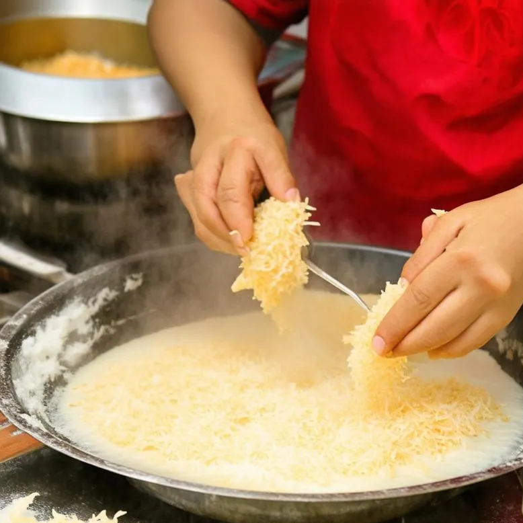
* **est. length of the clump of shredded coconut at pixel <368, 361> (cm):** 12
* **range to the clump of shredded coconut at pixel <368, 361> (cm):** 128
* **the clump of shredded coconut at pixel <368, 361> grip opening (cm):** 5
